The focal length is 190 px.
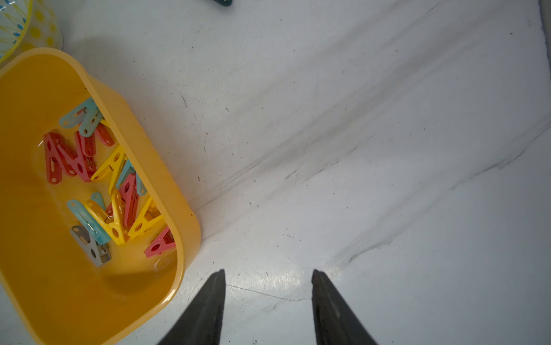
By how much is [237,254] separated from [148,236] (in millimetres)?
107

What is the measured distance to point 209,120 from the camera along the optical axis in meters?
0.223

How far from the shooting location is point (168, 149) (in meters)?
0.227

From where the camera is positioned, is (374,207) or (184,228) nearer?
(184,228)

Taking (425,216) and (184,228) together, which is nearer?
(184,228)

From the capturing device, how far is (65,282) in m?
0.205

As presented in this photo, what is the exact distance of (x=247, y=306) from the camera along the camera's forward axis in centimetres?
21.7

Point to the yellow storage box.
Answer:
(143,143)

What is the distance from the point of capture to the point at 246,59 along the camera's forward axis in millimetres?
220

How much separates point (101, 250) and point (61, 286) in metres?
0.041

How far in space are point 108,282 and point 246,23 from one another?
325 millimetres

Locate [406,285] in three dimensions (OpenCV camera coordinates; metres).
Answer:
(0.145, 0.111, 0.204)

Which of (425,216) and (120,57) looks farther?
(120,57)

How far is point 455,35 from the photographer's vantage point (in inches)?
7.98

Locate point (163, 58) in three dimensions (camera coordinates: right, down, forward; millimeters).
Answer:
(-126, -125, 229)

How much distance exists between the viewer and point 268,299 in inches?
8.49

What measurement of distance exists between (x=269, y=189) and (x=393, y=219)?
13.5cm

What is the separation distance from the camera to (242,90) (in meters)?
0.220
